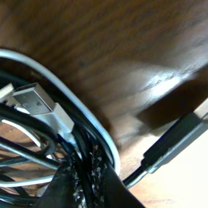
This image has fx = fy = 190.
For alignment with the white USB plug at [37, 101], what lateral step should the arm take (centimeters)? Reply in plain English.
My estimate is 1.8 cm to the left.

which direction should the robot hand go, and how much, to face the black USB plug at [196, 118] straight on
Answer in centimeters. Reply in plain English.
4.6 cm to the right and 3.6 cm up.

